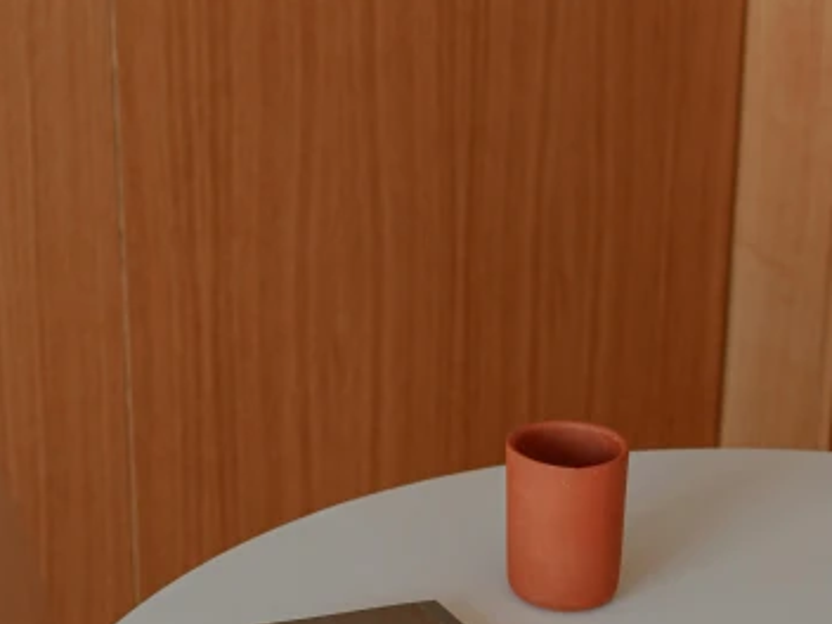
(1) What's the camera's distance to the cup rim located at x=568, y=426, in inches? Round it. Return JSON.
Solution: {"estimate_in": 65}
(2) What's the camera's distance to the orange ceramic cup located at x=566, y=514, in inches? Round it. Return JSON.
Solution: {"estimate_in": 63}
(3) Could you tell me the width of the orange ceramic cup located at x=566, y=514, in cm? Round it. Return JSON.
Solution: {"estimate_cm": 7}
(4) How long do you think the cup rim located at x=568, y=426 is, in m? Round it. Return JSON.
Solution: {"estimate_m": 0.08}
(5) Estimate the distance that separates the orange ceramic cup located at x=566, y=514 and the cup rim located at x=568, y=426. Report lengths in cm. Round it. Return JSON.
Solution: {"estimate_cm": 8}
